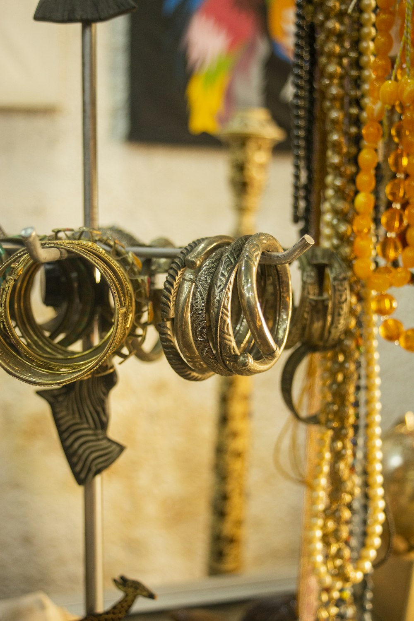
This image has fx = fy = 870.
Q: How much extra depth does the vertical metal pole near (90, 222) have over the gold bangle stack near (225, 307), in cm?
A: The distance from the camera to the vertical metal pole near (90, 222) exceeds that to the gold bangle stack near (225, 307) by 9.4 centimeters.
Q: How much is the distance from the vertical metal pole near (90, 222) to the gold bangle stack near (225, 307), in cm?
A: Measured point to point, the vertical metal pole near (90, 222) and the gold bangle stack near (225, 307) are 12.8 centimeters apart.
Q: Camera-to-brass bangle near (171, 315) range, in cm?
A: From where the picture was taken, the brass bangle near (171, 315) is about 40.8 centimeters away.
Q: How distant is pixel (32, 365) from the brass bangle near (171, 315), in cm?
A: Taking depth into account, the brass bangle near (171, 315) and pixel (32, 365) are 7.4 centimeters apart.
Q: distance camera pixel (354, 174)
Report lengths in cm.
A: The estimated depth of pixel (354, 174) from the camera is 48.3 centimeters.
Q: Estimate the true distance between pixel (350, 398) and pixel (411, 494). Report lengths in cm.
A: Going straight from pixel (350, 398) to pixel (411, 494) covers 10.2 centimeters.
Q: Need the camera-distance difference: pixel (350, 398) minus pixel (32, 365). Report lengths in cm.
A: Pixel (350, 398) is more remote from the camera than pixel (32, 365) by 6.5 centimeters.
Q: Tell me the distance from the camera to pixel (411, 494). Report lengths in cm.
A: The camera is separated from pixel (411, 494) by 54.5 centimeters.
